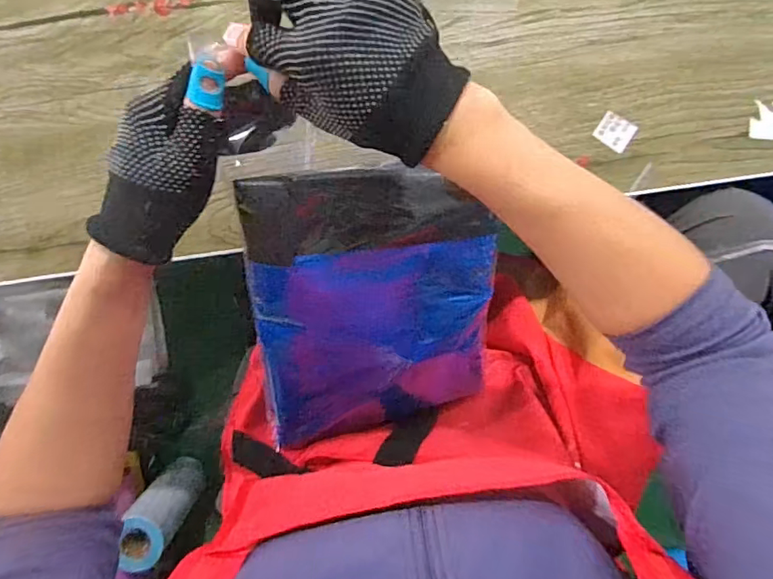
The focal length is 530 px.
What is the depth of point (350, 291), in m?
0.403
